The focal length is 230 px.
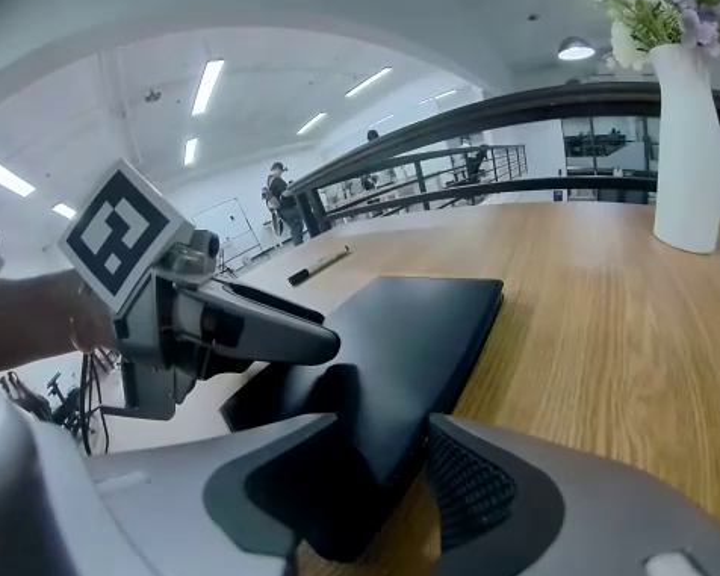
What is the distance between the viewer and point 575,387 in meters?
0.09

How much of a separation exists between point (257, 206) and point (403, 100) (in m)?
3.99

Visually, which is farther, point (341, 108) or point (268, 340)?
point (341, 108)

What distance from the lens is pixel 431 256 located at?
0.32 m

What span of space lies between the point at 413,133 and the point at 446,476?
0.81 metres

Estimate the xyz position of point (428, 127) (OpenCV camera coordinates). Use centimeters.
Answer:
(19.5, -48.4, 59.3)

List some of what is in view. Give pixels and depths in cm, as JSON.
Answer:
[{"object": "notebook", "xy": [419, 328], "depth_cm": 14.1}]

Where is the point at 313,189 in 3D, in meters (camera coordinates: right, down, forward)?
(-0.245, -0.515, 1.153)

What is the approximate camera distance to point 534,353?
11.9cm

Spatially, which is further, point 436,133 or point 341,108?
point 341,108

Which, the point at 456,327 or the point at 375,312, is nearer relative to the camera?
the point at 456,327

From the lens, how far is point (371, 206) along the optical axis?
3.142 ft

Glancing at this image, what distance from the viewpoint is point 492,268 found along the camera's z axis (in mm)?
230

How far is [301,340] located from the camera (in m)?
0.14

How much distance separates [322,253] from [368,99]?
5.46 metres

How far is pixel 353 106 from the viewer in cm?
451.1

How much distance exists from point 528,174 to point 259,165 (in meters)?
6.65

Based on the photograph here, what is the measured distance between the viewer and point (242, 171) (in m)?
4.78
